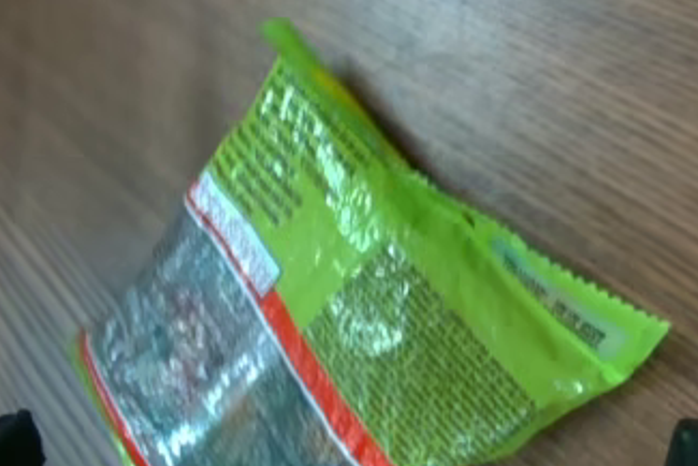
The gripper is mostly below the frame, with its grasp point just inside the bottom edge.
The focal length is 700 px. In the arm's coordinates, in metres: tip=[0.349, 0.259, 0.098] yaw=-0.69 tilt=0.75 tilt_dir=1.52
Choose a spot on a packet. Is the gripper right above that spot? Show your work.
Packet: pixel (346, 344)
Where the gripper would land: (535, 384)
Offset right in the image ≈ -0.050 m
Offset up in the image ≈ 0.009 m
Image right, in the arm's axes = (cos(yaw), sin(yaw)) = (cos(-0.69), sin(-0.69)) = (0.771, -0.637)
Image up, in the arm's axes = (-sin(yaw), cos(yaw)) = (0.637, 0.771)
Move = offset right * image right + offset up * image up = -0.050 * (0.771, -0.637) + 0.009 * (0.637, 0.771) = (-0.033, 0.039) m
Target = tip + move = (0.349, 0.259) + (-0.033, 0.039) = (0.316, 0.298) m
Distance to move = sqrt((-0.033)^2 + 0.039^2) = 0.051 m
Lined up (within 0.02 m)? 0.051 >= 0.02, so no
